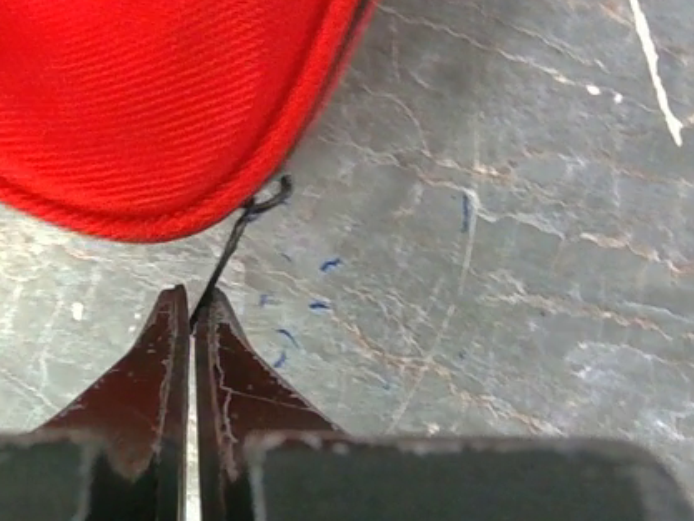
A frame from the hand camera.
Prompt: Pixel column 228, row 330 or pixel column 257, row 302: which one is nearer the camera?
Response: pixel column 228, row 330

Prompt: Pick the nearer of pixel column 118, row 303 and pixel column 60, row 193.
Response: pixel column 60, row 193

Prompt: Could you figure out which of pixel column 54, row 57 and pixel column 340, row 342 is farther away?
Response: pixel column 340, row 342

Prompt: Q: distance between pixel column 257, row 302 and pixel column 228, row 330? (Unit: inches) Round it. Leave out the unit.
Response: 4

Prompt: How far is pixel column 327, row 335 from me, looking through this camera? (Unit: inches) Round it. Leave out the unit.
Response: 9

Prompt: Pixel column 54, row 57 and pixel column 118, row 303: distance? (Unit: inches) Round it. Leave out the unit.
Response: 5

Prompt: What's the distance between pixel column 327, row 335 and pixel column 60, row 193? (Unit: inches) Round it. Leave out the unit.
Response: 5

